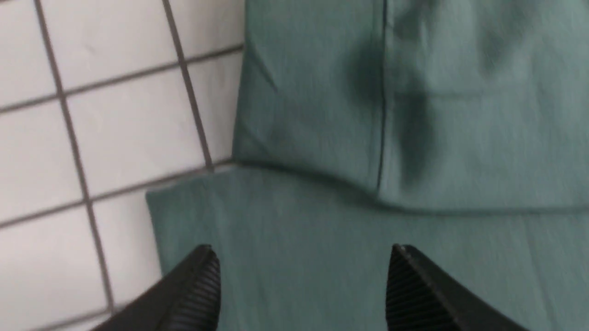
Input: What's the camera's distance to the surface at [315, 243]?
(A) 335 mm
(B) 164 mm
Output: (B) 164 mm
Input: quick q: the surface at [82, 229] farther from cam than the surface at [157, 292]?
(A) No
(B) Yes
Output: (B) Yes
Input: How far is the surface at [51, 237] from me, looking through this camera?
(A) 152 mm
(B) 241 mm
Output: (A) 152 mm
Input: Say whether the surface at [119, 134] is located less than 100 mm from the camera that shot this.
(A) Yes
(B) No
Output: (B) No
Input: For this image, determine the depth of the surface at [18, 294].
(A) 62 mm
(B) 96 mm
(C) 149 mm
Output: (C) 149 mm
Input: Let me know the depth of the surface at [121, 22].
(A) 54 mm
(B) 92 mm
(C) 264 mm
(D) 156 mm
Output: (D) 156 mm
